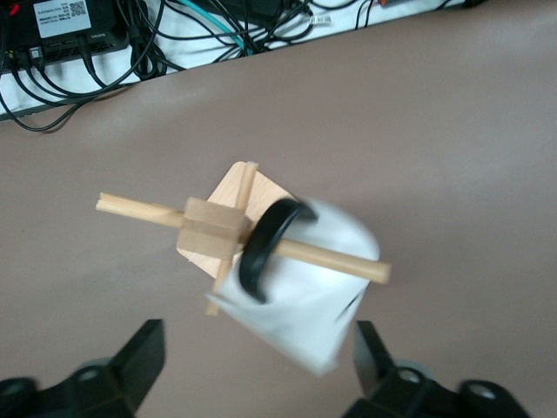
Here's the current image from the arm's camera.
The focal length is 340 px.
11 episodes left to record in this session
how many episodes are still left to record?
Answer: 11 episodes
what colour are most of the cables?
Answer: black
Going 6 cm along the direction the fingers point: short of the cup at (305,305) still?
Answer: no
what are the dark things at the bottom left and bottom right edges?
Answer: the gripper's fingers
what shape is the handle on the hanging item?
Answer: It's a curved, C-like arc.
